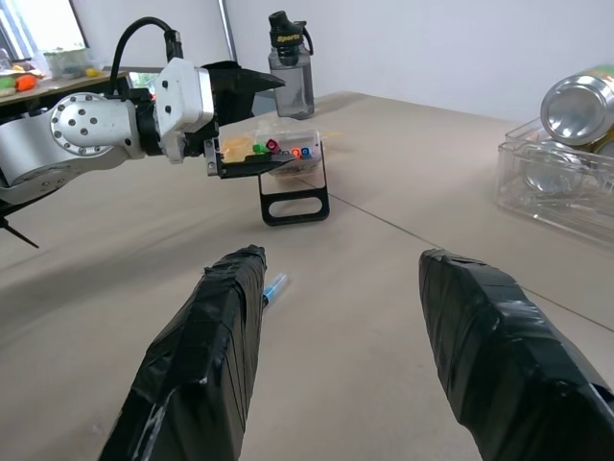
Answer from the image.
<question>Need the closer of pixel (437, 284) and pixel (325, 269) to the camera.</question>
<answer>pixel (437, 284)</answer>
<question>I want to know how far pixel (318, 291) is from the camera. [mm]</question>
<answer>roughly 323 mm</answer>
<question>Given pixel (57, 319) and pixel (224, 289), return the one closer to the camera.</question>
<answer>pixel (224, 289)</answer>
<question>Which is the closer of the two, pixel (90, 437) or pixel (39, 316)?</question>
<answer>pixel (90, 437)</answer>
<question>Could you work out the distance between pixel (57, 319) and pixel (318, 291)? [mm]</question>
<answer>roughly 237 mm</answer>
